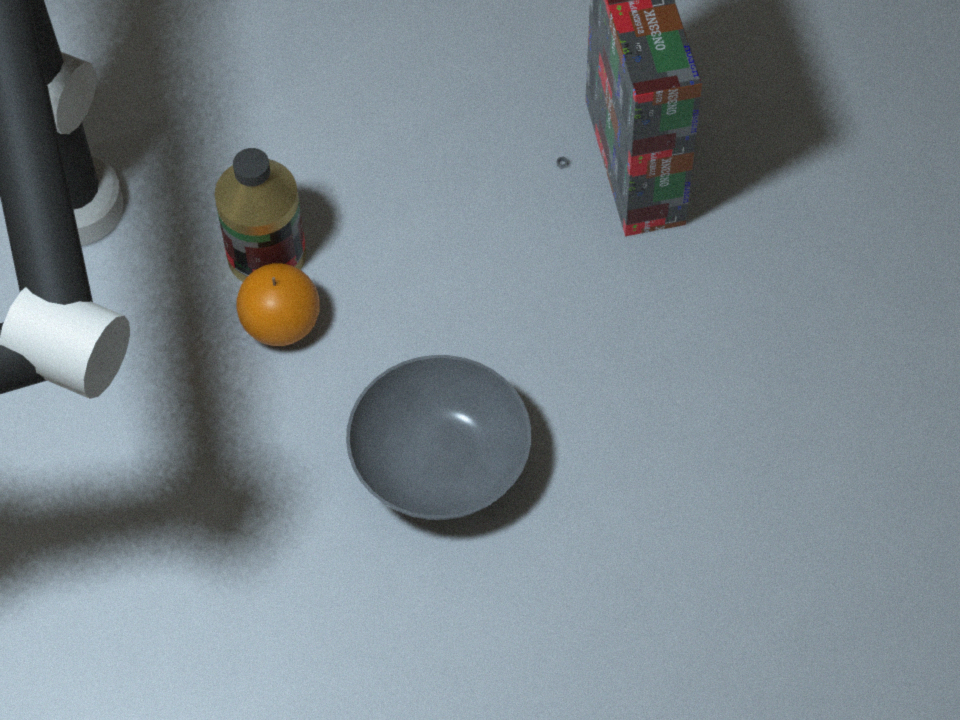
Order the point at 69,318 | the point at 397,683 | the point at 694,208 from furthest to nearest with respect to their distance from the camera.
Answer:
the point at 694,208
the point at 397,683
the point at 69,318

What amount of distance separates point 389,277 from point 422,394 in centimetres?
13.1

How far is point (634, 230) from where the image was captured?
2.043 metres

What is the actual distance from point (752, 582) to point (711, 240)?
32.9 cm

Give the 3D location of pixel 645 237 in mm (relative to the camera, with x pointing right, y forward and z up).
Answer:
(146, 2049, 108)

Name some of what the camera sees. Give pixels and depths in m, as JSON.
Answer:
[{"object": "bottle", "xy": [259, 214], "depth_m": 1.939}]

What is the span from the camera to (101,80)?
214.2cm

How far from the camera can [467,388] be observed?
6.399 feet

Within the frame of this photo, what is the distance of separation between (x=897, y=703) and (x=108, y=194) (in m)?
0.801

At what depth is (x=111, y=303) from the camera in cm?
202.2

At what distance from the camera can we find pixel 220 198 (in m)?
1.951

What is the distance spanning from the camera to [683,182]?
1.993 m

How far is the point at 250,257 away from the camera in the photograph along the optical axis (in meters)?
1.986

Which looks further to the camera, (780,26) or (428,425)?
(780,26)

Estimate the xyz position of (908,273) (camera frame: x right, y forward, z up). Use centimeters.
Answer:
(37.3, 202.7, 7.5)

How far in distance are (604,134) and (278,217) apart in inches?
12.17

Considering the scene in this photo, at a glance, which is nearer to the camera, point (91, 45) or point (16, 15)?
point (16, 15)

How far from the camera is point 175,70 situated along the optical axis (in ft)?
7.042
